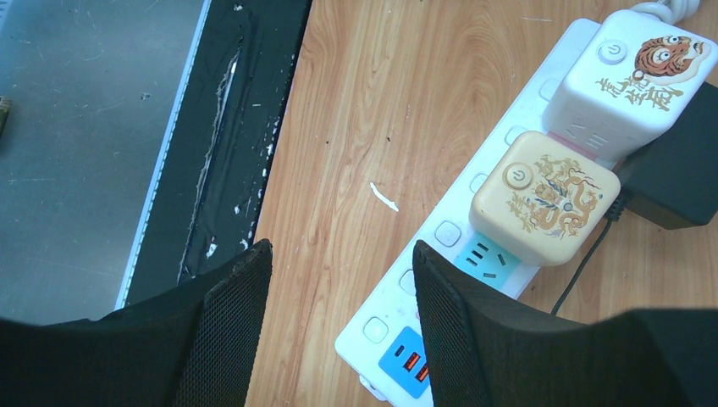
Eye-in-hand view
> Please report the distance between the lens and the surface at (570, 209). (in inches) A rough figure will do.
7 inches.
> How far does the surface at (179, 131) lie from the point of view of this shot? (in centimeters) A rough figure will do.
37 centimeters from the camera.
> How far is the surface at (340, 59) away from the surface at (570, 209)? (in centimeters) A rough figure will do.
It comes to 25 centimeters.
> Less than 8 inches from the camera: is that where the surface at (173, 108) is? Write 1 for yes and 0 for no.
0
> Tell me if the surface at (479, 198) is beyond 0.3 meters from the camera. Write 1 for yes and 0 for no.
0
